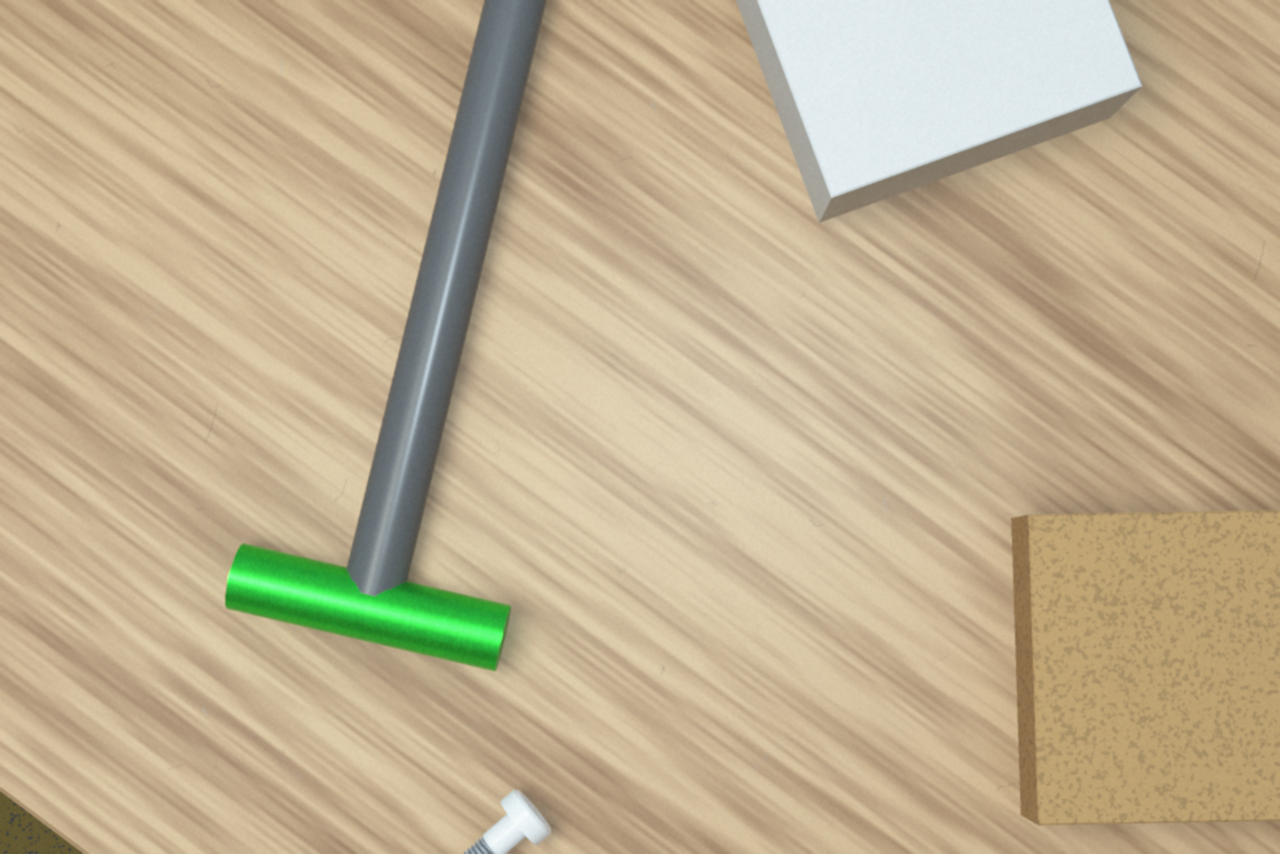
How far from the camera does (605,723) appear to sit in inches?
33.60

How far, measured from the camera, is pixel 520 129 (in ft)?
2.864

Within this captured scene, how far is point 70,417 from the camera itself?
86.3cm

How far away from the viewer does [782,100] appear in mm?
848

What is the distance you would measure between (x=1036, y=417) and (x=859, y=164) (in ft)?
0.438

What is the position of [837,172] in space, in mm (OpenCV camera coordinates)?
(76, -98, 814)

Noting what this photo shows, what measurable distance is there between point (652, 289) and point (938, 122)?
0.136 metres

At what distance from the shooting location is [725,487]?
2.826 feet

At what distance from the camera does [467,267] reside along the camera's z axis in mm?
845

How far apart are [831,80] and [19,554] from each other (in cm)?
37.7

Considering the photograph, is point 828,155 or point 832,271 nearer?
point 828,155

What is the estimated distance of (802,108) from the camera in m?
0.816

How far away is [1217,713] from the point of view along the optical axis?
0.816 metres

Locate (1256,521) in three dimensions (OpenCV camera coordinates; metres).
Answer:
(0.239, 0.037, 0.822)

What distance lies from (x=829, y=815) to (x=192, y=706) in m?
0.260
